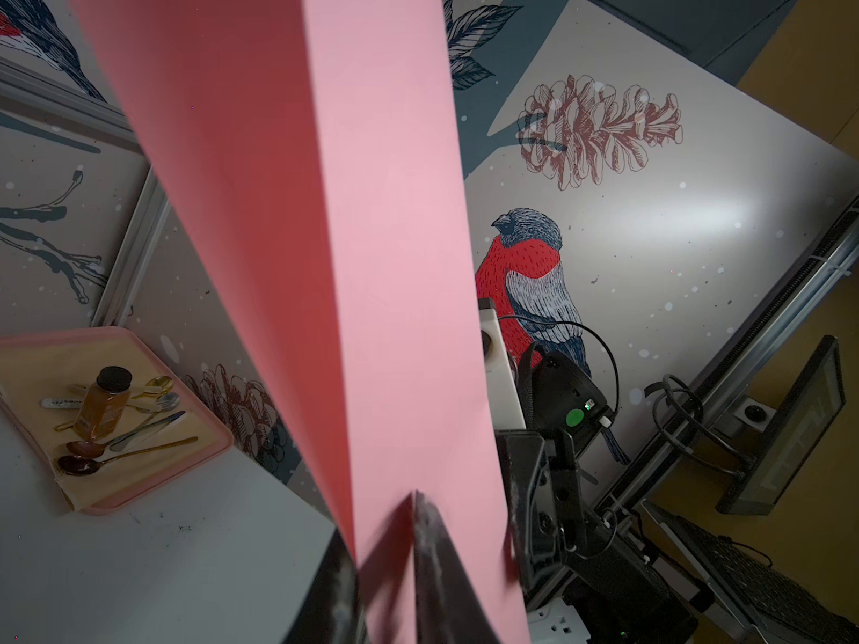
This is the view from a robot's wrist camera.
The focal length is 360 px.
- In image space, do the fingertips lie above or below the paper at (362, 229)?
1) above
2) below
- 2) below
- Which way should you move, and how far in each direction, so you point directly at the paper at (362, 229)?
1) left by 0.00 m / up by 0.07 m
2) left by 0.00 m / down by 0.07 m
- 1) left by 0.00 m / up by 0.07 m
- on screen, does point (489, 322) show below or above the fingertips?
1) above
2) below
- 1) above
